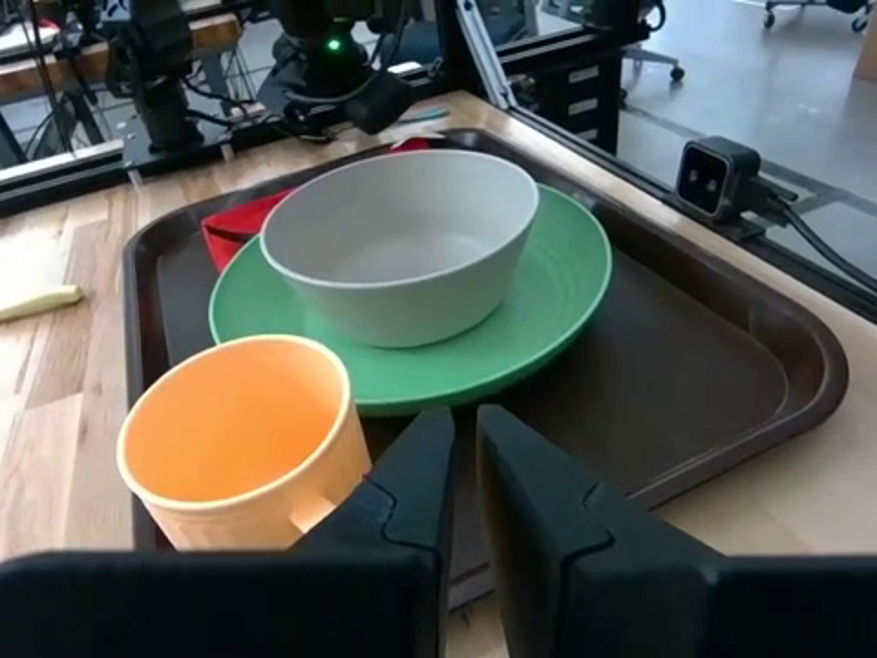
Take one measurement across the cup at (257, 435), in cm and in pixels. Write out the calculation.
True size: about 8.3 cm
Edges: (152, 516), (346, 369)
Size in the image = sqrt((346 - 152)^2 + (516 - 369)^2) = 243 px
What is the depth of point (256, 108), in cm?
75.3
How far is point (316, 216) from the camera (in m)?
0.41
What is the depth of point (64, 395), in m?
0.40
